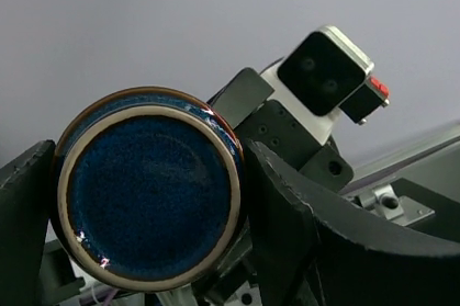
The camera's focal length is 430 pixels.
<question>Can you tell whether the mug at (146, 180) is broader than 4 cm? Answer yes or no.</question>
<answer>yes</answer>
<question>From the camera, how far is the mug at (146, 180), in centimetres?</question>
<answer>Roughly 12.0 cm.</answer>
